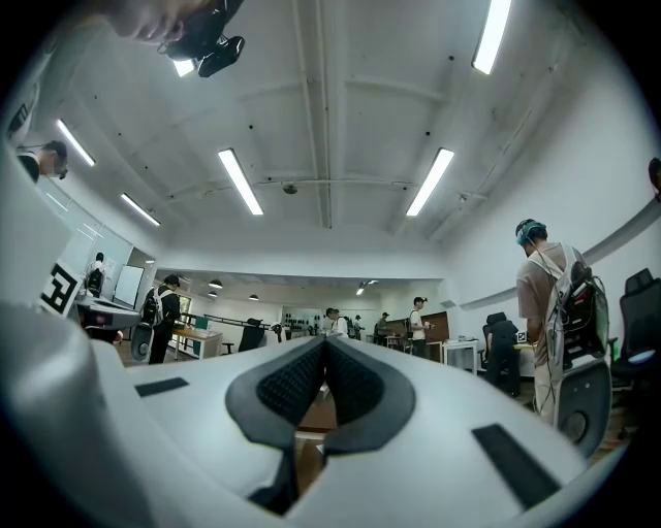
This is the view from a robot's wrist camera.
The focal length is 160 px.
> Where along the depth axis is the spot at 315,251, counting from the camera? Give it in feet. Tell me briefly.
Estimated at 11.4 ft.
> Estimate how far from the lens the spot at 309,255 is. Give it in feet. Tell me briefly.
Maybe 11.3 ft.
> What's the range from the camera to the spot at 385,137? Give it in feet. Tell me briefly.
Somewhere near 5.9 ft.
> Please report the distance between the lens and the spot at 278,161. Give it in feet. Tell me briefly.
Roughly 7.5 ft.
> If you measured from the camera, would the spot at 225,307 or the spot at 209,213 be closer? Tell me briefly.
Going with the spot at 209,213.
